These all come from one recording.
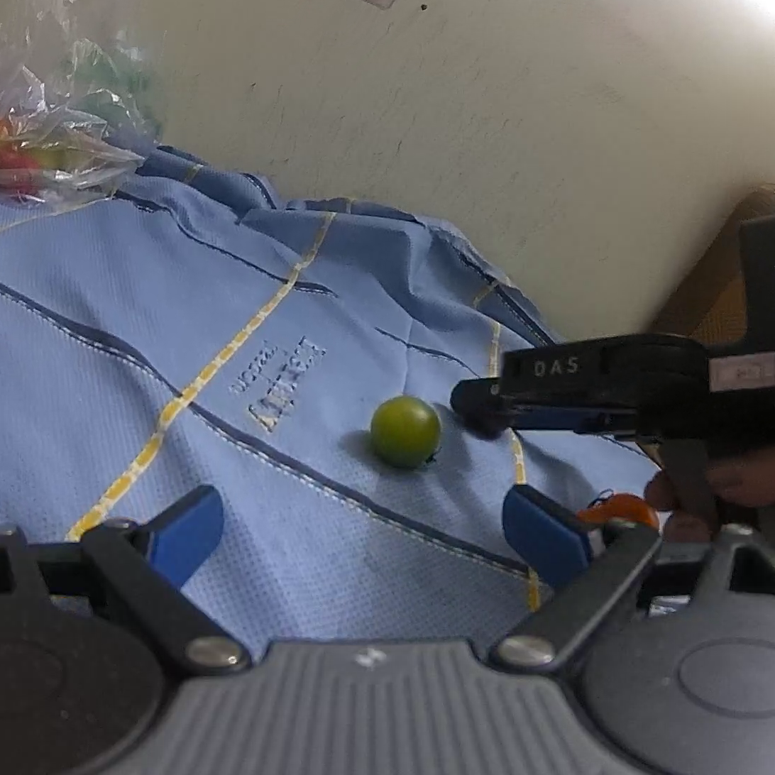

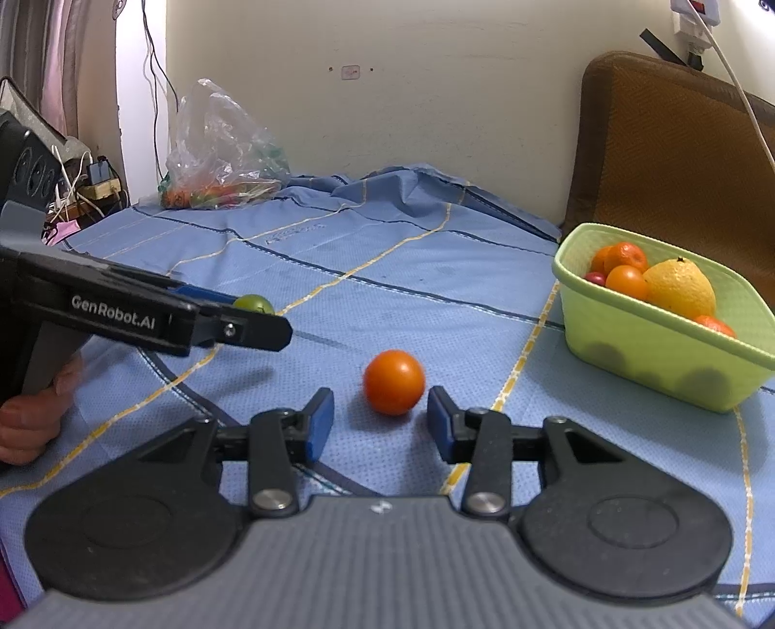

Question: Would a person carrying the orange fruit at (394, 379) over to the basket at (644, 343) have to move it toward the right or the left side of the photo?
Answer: right

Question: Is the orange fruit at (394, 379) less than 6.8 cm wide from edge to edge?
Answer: yes

